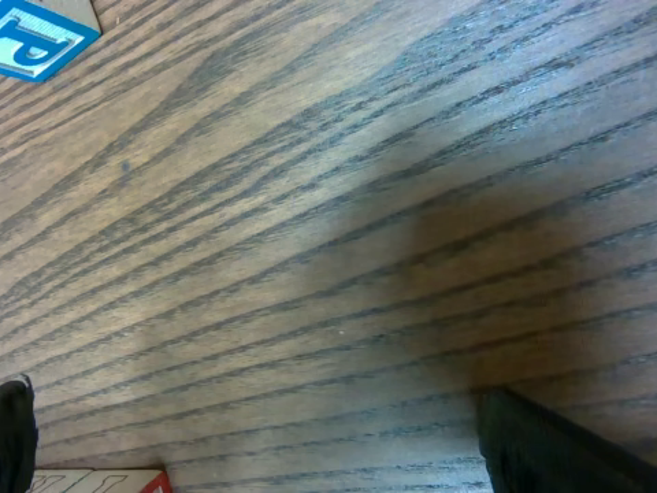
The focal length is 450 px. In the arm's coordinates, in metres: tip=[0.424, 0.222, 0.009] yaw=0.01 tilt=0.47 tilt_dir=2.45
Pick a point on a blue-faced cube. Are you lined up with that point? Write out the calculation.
Blue-faced cube: pixel (17, 39)
Spot straight below the gripper: (300, 368)
Gap right in the image ≈ -0.074 m
Gap up in the image ≈ 0.085 m
Image right, in the arm's axes = (cos(yaw), sin(yaw)) = (cos(0.01), sin(0.01)) = (1.000, 0.010)
Image up, in the arm's axes = (-sin(yaw), cos(yaw)) = (-0.010, 1.000)
Move = gap right × image right + gap up × image up = -0.074 × (1.000, 0.010) + 0.085 × (-0.010, 1.000) = (-0.075, 0.084) m
Goal = tip + move = (0.424, 0.222) + (-0.075, 0.084) = (0.349, 0.306) m
Distance to move = √((-0.075)² + 0.084²) = 0.113 m
Lined up (within 0.02 m)? 0.113 ≥ 0.02, so no
